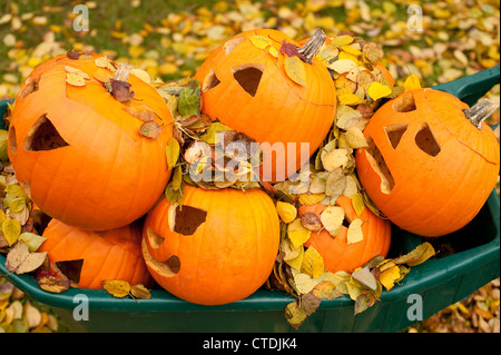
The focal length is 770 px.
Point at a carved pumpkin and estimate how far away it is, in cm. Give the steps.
Position in the image: (87, 144)
Edges: (40, 66), (134, 219)
Apparent span = √((134 - 40)² + (219 - 66)²) = 180 px
True span ≈ 25.6 cm
Distance = focal length · true span / apparent span = 770 · 25.6 / 180 = 109.5 cm
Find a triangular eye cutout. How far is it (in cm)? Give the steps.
Position in the image: (43, 136)
Edges: (26, 137), (61, 137)
Apparent span = 61 - 26 = 35 px
True span ≈ 5.2 cm
Distance = focal length · true span / apparent span = 770 · 5.2 / 35 = 114.4 cm
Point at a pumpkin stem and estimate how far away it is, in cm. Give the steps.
Position in the image: (313, 45)
Edges: (304, 56), (323, 31)
Apparent span = √((323 - 304)² + (56 - 31)²) = 31 px
True span ≈ 4.8 cm
Distance = focal length · true span / apparent span = 770 · 4.8 / 31 = 119.2 cm
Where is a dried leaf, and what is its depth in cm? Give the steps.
Position in the image: (23, 258)
Edges: (6, 259), (46, 257)
Apparent span = √((46 - 6)² + (259 - 257)²) = 40 px
True span ≈ 6.1 cm
Distance = focal length · true span / apparent span = 770 · 6.1 / 40 = 117.4 cm
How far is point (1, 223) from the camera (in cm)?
122.2
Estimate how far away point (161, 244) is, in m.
1.159
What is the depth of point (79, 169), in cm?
108.0
